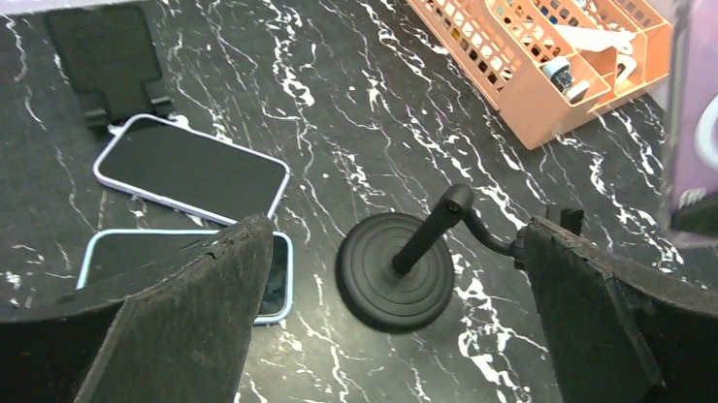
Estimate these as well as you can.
Input: How long is it, the phone at (164,163)?
Output: approx. 15.4 centimetres
